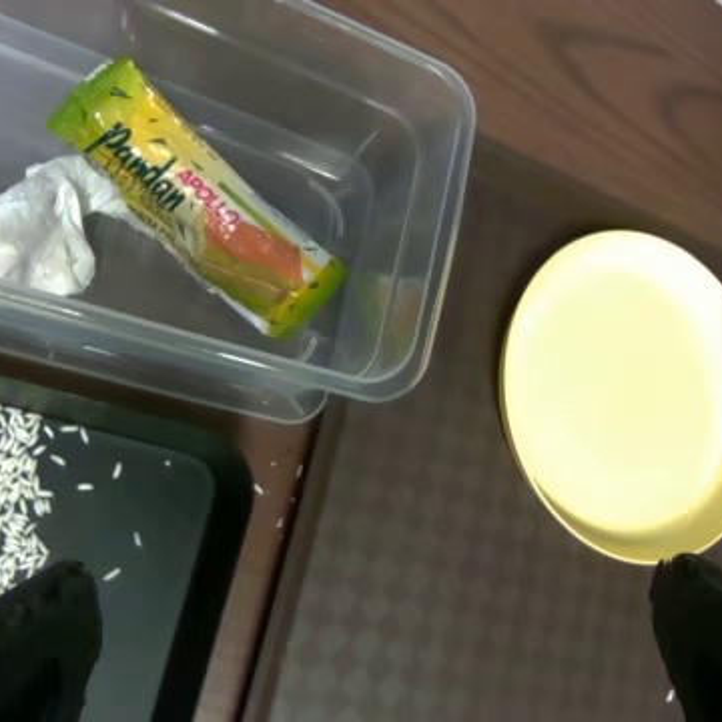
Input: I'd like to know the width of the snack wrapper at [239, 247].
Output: 1.7 in
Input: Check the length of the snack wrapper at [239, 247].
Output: 5.2 in
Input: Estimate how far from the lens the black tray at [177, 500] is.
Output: 11.3 in
